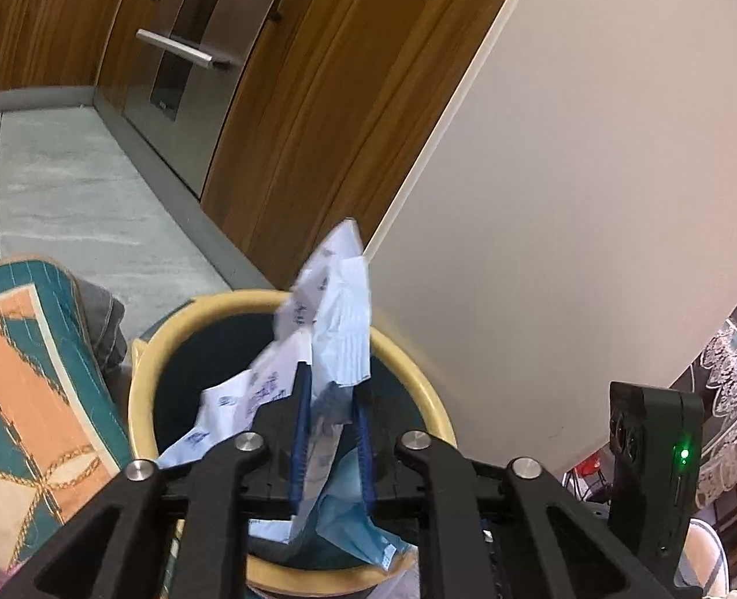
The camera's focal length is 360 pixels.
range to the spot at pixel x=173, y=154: 68.5 centimeters
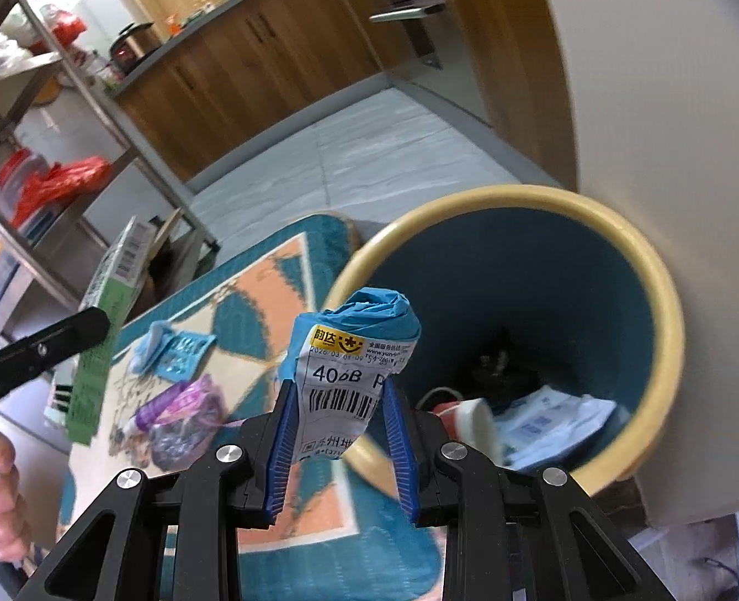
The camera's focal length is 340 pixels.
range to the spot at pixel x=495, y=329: 38.1 centimeters
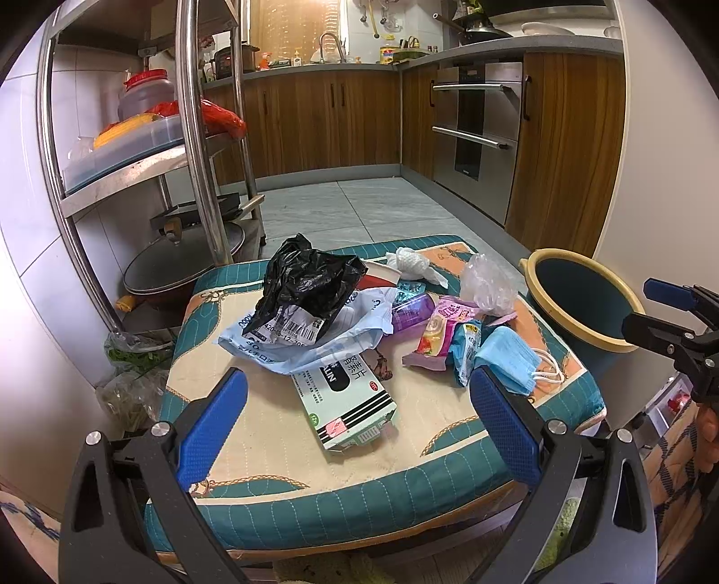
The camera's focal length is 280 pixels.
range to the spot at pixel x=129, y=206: 59.3 centimeters
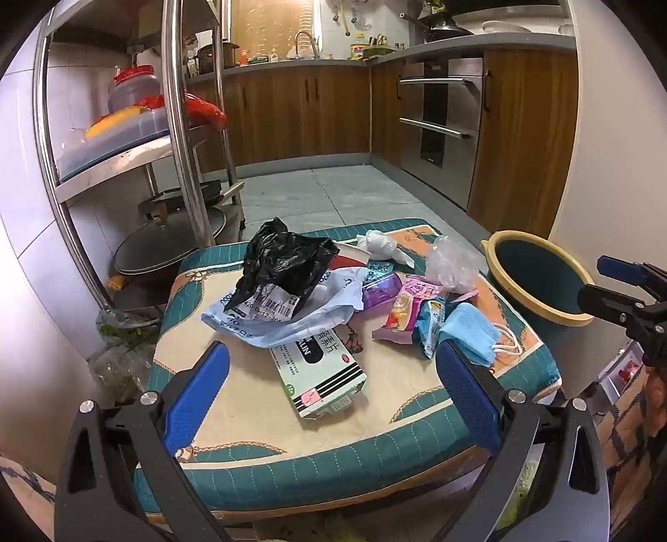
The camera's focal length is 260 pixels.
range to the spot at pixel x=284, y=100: 134.6 centimeters
